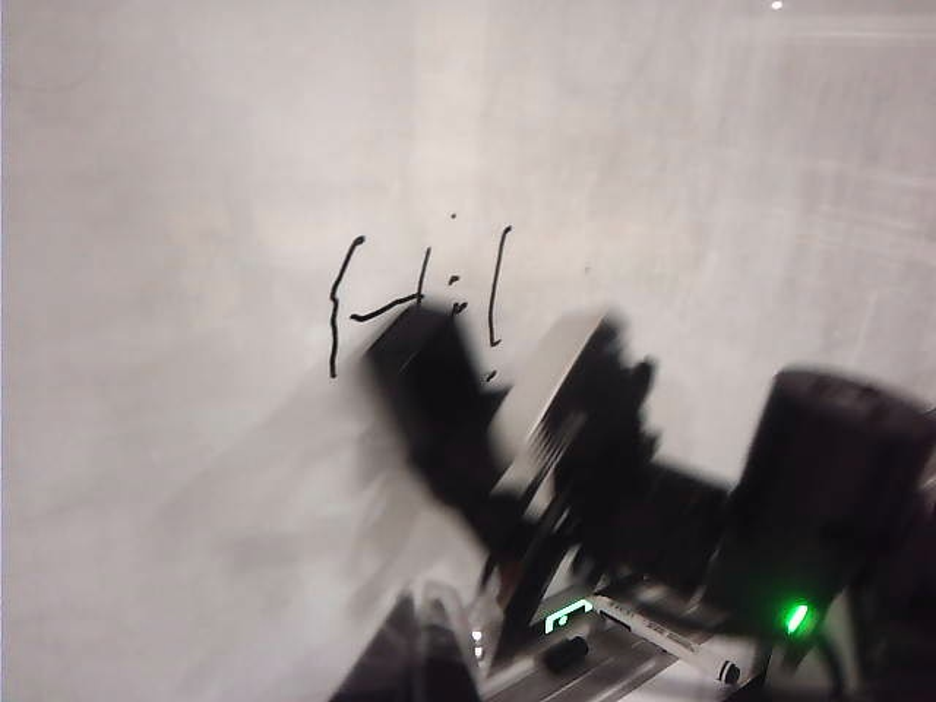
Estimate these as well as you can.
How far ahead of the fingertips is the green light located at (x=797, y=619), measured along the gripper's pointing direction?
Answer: 0.12 metres
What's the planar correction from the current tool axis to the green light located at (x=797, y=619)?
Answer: 0.14 metres right; 0.15 metres down
